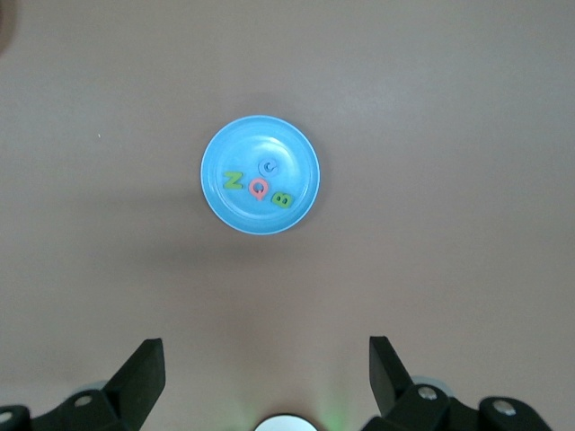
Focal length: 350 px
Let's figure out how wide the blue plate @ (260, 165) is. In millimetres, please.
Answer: 197
